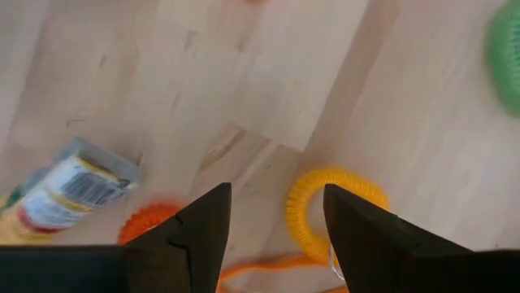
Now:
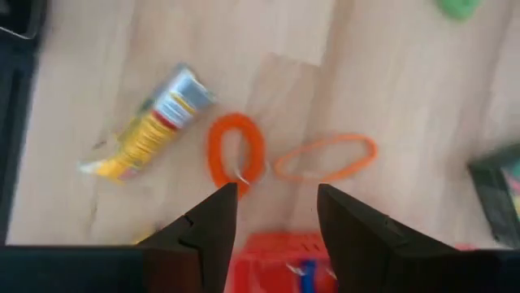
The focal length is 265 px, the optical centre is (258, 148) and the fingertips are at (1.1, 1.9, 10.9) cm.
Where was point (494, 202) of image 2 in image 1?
out of view
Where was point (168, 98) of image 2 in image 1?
[43, 196]
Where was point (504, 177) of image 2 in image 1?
out of view
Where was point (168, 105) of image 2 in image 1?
[43, 206]
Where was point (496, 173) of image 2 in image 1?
out of view
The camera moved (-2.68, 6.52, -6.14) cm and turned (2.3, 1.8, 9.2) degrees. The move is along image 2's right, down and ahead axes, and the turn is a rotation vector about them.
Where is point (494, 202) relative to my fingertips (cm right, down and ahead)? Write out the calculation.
In image 1: out of view, so can't triangulate
Estimated depth ~ 20.1 cm
Right of the camera ~ 18.2 cm
Down from the camera ~ 4.1 cm
Offset = (right, down, depth) - fingertips = (18.2, 4.1, 20.1) - (1.1, 1.9, 10.9) = (17.1, 2.2, 9.2) cm
Between the fingers? no
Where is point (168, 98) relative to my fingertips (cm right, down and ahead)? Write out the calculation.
In image 1: (43, 196)
Lens distortion: small
With the camera's turn undone = (43, 196) rotated by (-2.3, -1.8, -9.2) degrees = (38, 244)
Shift in y = 244 - 98 = 146 px
Pixels from centre = 244 - 148 = 96 px
Depth = (focal length * move down - pixels from centre * move ahead) / shift = (265 * 6.52 - 96 * (-6.14)) / 146 = (1727.8 - (-589.44)) / 146 = 2317.24 / 146 = 15.9 cm
Right of the camera = (x - centre x) * depth / focal length = (168 - 258) * 15.9 / 265 = -5.4 cm
Down from the camera = (y - centre y) * depth / focal length = (98 - 148) * 15.9 / 265 = -3.0 cm
Offset = (right, down, depth) - fingertips = (-5.4, -3.0, 15.9) - (1.1, 1.9, 10.9) = (-6.5, -4.9, 5.0) cm
Between the fingers? no
